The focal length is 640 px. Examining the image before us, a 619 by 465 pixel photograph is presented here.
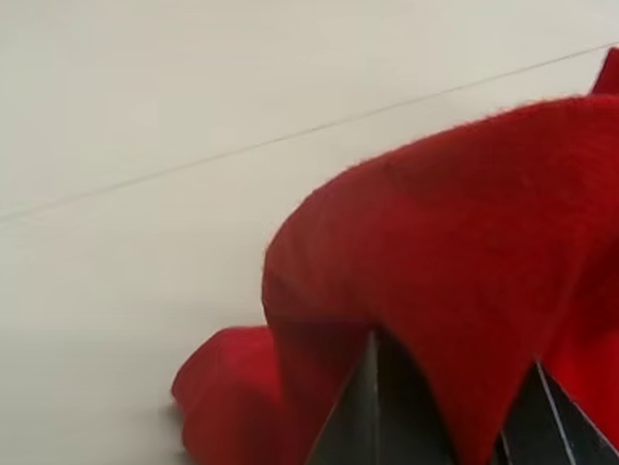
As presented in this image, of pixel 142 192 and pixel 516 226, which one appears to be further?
pixel 142 192

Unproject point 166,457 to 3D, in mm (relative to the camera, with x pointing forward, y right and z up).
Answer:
(134, -30, -48)

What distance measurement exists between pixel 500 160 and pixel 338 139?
201mm

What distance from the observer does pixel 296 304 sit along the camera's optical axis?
3.86 inches

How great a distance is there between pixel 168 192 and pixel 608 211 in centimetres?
16.9

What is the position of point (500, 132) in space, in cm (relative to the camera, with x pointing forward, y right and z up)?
(6.9, 2.1, 1.1)

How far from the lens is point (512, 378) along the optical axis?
60mm

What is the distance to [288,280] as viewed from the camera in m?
0.10

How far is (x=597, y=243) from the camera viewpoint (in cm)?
6.5

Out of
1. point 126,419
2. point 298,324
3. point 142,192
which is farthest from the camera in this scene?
point 142,192

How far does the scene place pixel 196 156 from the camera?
0.23m

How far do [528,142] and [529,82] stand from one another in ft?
1.07

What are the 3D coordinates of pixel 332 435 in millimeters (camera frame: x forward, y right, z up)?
(63, 2, -21)

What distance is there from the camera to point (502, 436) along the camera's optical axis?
5.9 centimetres

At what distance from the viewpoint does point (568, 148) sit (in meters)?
0.07

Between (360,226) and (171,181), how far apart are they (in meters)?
0.15

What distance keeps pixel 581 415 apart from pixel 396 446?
20 millimetres

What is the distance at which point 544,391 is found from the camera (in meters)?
0.06

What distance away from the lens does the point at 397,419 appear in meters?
0.06

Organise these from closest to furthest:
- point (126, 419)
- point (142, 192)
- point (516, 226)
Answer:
point (516, 226)
point (126, 419)
point (142, 192)

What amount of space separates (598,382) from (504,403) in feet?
0.42

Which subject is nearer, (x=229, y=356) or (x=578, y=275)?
(x=578, y=275)
